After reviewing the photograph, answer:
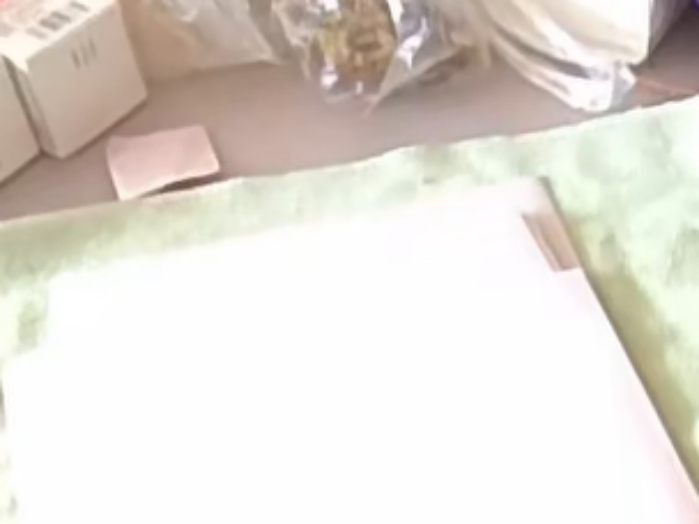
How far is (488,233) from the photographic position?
480 mm

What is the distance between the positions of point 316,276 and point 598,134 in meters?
0.130

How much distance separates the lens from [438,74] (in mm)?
543

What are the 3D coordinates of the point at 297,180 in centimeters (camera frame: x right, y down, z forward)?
(-2.0, -3.3, 52.0)

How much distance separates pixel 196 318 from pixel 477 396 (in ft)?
0.357

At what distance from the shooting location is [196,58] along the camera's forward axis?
0.577 m

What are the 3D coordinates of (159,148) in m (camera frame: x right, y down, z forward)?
(-0.079, -0.048, 0.551)

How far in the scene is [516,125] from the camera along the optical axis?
21.09 inches

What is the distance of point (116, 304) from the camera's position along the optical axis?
48.3 centimetres

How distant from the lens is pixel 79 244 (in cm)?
51.0

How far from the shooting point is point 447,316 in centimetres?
45.9

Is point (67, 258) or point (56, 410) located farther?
point (67, 258)

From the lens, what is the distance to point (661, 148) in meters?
0.502

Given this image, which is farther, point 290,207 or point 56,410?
point 290,207

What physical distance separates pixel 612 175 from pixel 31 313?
0.735ft

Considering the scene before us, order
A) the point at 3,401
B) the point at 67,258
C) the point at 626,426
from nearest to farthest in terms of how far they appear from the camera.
the point at 626,426 < the point at 3,401 < the point at 67,258

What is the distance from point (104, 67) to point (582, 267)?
22.3cm

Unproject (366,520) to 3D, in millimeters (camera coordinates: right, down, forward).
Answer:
(6, 81, 408)

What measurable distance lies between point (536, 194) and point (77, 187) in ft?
0.624

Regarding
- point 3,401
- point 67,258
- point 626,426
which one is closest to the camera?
point 626,426

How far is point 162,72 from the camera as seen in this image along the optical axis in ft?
1.907

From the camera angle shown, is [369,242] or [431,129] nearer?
[369,242]

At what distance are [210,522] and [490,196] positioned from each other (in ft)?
0.545
